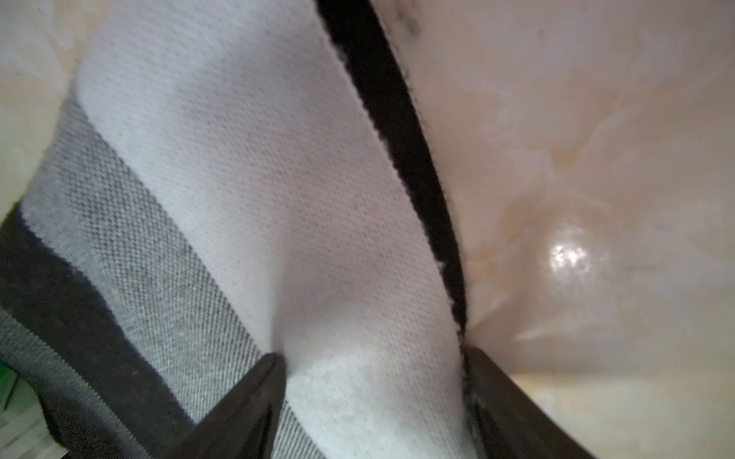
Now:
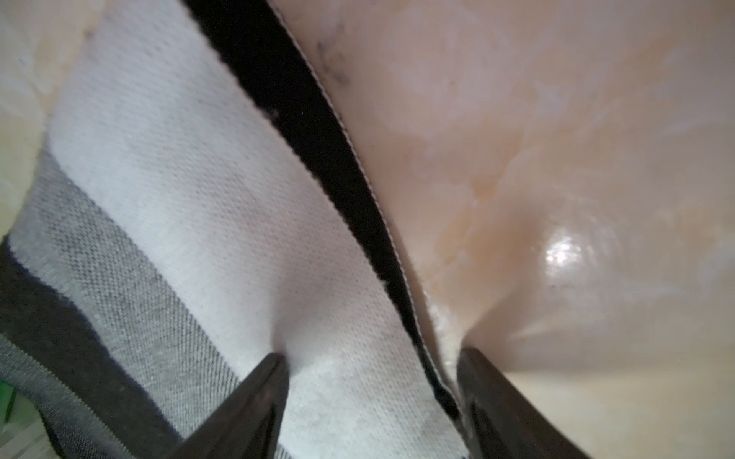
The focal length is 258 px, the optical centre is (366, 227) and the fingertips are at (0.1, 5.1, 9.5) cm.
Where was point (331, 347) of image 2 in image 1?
[376, 337]
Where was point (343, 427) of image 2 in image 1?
[382, 426]
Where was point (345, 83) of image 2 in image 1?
[416, 34]
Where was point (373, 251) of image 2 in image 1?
[432, 228]
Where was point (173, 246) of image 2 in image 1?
[209, 213]
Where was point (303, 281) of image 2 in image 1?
[355, 257]
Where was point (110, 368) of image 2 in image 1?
[122, 350]
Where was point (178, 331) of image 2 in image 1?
[205, 310]
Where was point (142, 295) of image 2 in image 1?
[167, 270]
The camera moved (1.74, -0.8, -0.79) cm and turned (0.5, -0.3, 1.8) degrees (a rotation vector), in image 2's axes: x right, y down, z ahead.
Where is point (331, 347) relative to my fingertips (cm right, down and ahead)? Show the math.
Same point in image 1: (376, 337)
Lens distortion: small
With the camera's turn undone = (376, 337) rotated by (-0.5, 0.3, -1.8) degrees = (381, 339)
Disparity in x = 381 − 331 = 50 px
Pixels from centre = 381 − 366 = 15 px
Depth = (focal length × move right − pixels from centre × move ahead) ÷ disparity = (258 × 1.74 − 15 × (-0.79)) ÷ 50 = (448.92 − (-11.85)) ÷ 50 = 460.77 ÷ 50 = 9.2 cm
Right of the camera ≈ -1.3 cm
Down from the camera ≈ 4.0 cm
Offset = (right, down, depth) − fingertips = (-1.3, 4.0, 9.2) − (0.1, 5.1, 9.5) = (-1.4, -1.1, -0.3) cm
Would closing now pinch that exact spot? maybe
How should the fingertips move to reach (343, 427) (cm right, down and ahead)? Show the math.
Same point in image 1: (382, 426)
Lens distortion: small
With the camera's turn undone = (382, 426) rotated by (-0.5, 0.3, -1.8) degrees = (390, 429)
Disparity in x = 390 − 343 = 47 px
Pixels from centre = 390 − 366 = 24 px
Depth = (focal length × move right − pixels from centre × move ahead) ÷ disparity = (258 × 1.74 − 24 × (-0.79)) ÷ 47 = (448.92 − (-18.96)) ÷ 47 = 467.88 ÷ 47 = 10.0 cm
Right of the camera ≈ -0.9 cm
Down from the camera ≈ 7.2 cm
Offset = (right, down, depth) − fingertips = (-0.9, 7.2, 10.0) − (0.1, 5.1, 9.5) = (-1.0, 2.1, 0.5) cm
Would closing now pinch that exact spot? no
